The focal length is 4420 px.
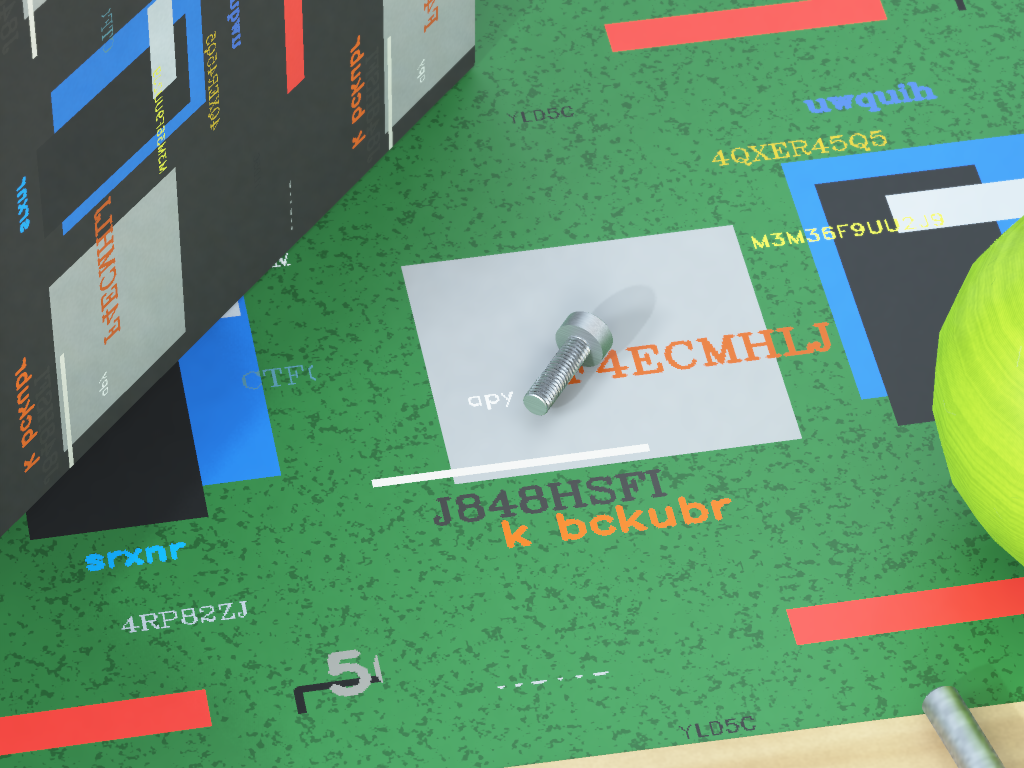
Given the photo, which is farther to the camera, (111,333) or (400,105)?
(400,105)

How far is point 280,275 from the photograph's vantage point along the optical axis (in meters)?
0.804

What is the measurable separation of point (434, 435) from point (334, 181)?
0.062 m

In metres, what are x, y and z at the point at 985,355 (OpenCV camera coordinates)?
(0.077, -0.005, 0.719)

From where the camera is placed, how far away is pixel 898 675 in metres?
0.738

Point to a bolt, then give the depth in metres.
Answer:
(574, 352), 0.781 metres

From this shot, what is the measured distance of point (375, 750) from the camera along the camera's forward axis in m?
0.726

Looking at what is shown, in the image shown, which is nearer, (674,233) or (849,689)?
(849,689)

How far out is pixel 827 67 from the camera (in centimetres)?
84.6

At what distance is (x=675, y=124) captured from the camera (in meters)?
0.834

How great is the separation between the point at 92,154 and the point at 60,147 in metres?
0.011

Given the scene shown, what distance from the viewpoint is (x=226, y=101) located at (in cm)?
76.3

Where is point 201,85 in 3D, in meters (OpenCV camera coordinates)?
(-0.053, -0.051, 0.753)

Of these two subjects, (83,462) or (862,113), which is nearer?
(83,462)

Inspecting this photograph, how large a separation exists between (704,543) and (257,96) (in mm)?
110

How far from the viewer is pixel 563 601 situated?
749mm

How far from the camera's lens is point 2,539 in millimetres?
758

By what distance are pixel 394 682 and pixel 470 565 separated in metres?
0.029
